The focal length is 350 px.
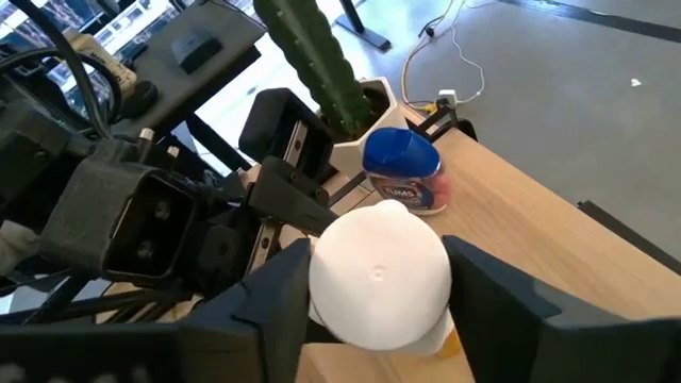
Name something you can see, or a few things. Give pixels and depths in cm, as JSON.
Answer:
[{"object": "white cap", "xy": [378, 278], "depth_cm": 9.1}, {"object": "blue-capped bottle", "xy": [401, 168], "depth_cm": 28.2}]

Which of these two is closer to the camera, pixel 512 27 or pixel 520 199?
pixel 520 199

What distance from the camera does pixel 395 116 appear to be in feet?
1.532

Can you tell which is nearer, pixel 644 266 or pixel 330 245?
pixel 330 245

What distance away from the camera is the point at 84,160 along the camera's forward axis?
0.158m

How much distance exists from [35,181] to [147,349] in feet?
0.626

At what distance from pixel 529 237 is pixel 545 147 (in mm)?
1336

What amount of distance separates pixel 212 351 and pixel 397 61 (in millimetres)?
2338

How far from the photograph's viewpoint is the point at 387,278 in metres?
0.091

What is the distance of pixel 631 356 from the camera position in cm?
4.3

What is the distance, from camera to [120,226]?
5.60 inches

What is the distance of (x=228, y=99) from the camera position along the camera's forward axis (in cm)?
295.2

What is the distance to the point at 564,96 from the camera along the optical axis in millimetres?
1507

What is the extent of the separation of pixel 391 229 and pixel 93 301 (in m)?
0.663

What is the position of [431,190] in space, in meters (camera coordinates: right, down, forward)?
(0.073, -0.001, 0.299)

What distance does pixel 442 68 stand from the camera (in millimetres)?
1964

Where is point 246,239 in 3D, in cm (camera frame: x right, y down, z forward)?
(-5.3, 2.5, 18.2)

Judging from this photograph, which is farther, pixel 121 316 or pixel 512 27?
pixel 512 27
